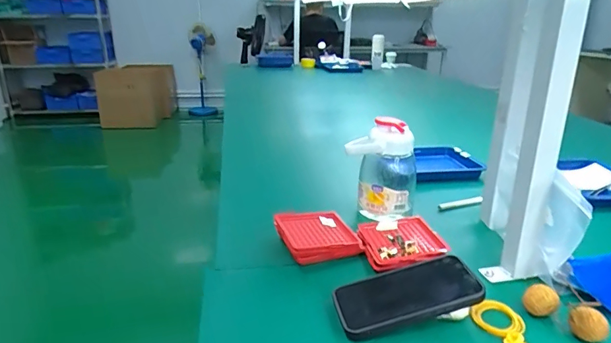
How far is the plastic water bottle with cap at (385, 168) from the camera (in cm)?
71.4
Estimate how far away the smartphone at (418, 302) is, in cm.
49.2
